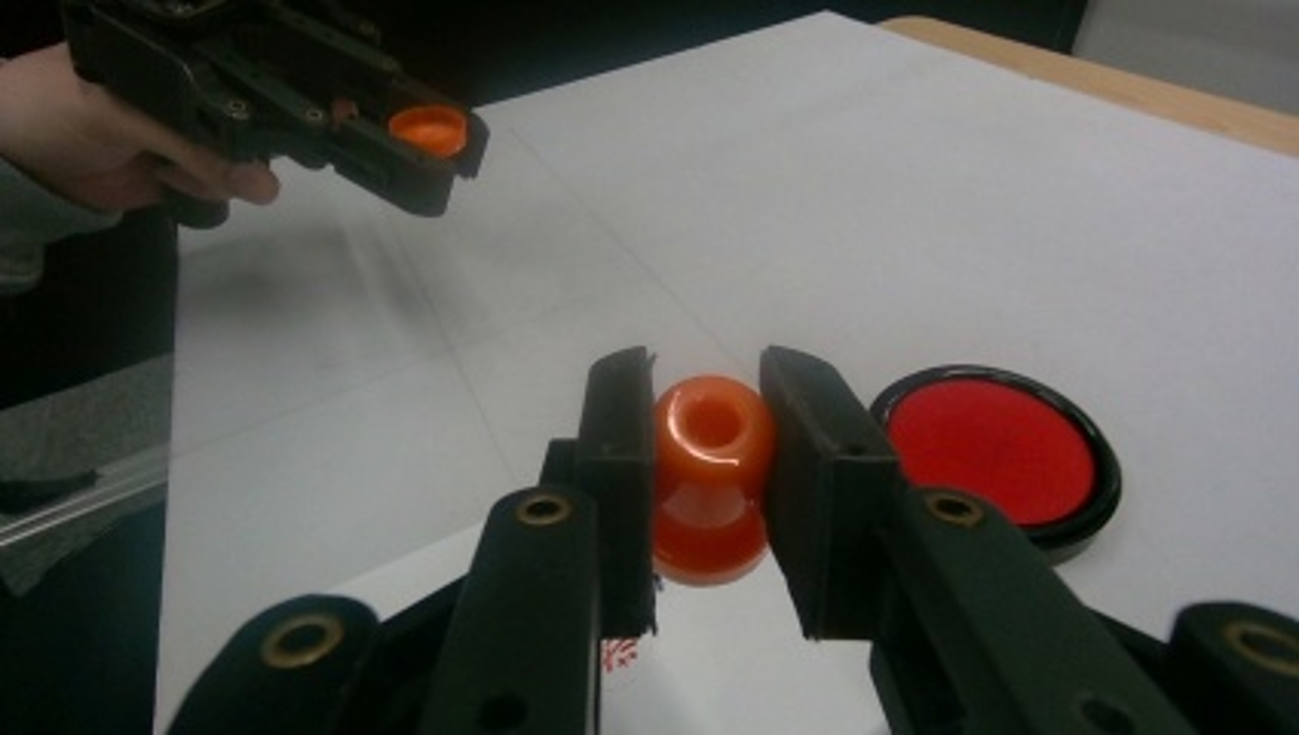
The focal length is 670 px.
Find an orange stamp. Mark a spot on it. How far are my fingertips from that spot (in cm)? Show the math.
Where the fingertips would meet: pixel (700, 405), depth ≈ 11.2 cm
Orange stamp: pixel (709, 473), depth ≈ 9.0 cm
Ahead = object depth - fingertip depth = 9.0 - 11.2 = -2.2 cm
Right of the fingertips ≈ -0.1 cm
Down from the fingertips ≈ 0.8 cm
Distance = √(ahead² + right² + down²) = √((-2.2)² + (-0.1)² + 0.8²) = 2.3 cm
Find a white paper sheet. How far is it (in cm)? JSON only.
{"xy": [721, 675], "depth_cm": 16.6}
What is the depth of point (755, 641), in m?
0.172
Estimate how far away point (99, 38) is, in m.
0.205
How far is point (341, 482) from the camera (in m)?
0.226
